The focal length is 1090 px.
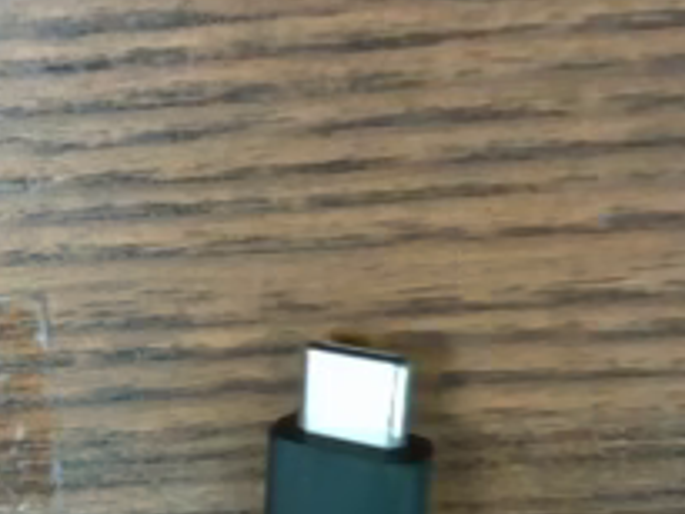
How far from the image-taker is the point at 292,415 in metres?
0.083

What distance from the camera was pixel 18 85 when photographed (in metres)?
0.079

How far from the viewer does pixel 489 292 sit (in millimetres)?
80

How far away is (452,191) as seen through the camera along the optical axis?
79 mm

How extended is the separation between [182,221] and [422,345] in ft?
0.066

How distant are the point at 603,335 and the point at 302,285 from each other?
0.023m

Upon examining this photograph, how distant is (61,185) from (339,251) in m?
0.021

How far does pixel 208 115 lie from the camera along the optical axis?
0.258ft

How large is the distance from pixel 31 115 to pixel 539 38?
0.118 feet

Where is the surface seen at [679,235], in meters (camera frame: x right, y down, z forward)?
(0.024, -0.001, 0.078)

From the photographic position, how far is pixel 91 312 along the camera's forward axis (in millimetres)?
83

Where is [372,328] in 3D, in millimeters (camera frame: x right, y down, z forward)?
(2, 6, 81)

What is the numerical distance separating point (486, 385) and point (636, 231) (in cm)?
1.6

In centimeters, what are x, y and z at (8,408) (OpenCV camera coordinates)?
(-2.6, 1.2, 8.6)

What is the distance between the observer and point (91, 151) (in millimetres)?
80

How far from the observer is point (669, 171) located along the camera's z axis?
77 millimetres

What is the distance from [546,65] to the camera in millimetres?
76
